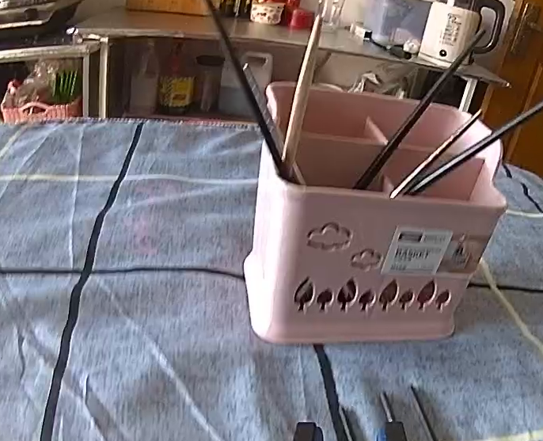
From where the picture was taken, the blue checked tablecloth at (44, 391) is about 0.247 m away.
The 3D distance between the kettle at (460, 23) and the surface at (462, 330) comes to 1.120 m.
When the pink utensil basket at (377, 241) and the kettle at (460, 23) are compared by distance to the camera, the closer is the pink utensil basket.
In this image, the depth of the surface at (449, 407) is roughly 0.269 m.
